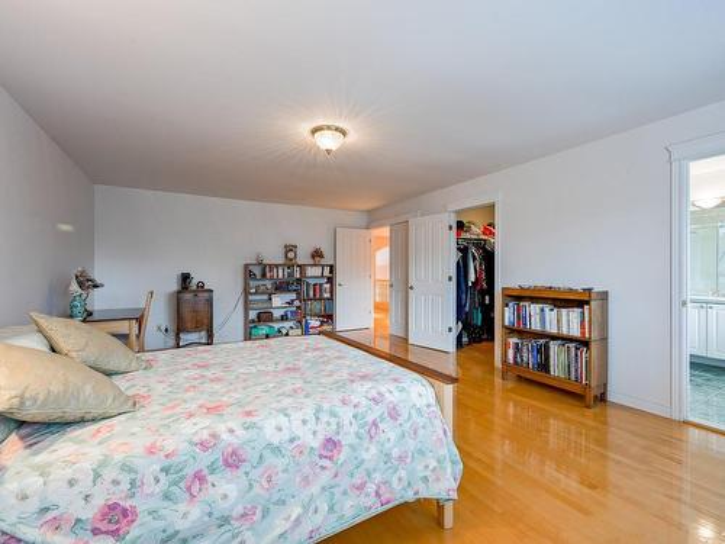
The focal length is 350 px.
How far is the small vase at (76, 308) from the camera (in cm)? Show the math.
Endpoints: (80, 293), (80, 321)
Physical span ~ 23.8 cm
Apparent span = 321 - 293 = 28 px
Depth = focal length * physical span / apparent span = 350 * 23.8 / 28 = 297.5 cm
